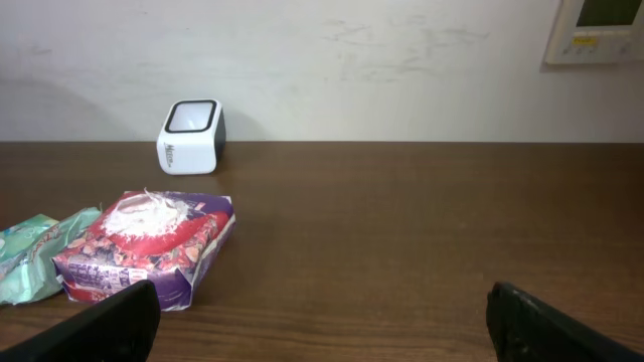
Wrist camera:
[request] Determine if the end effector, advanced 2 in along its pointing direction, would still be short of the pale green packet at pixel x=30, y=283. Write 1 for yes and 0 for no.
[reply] 1
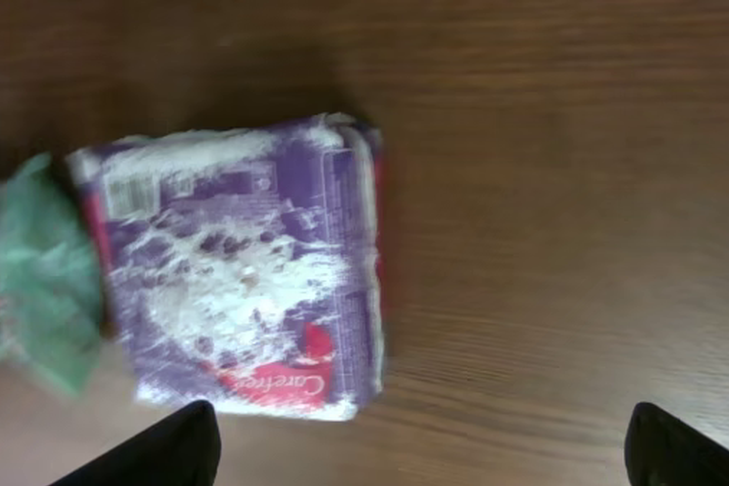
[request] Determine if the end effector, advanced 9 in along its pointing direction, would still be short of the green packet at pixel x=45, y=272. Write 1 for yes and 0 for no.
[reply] 0
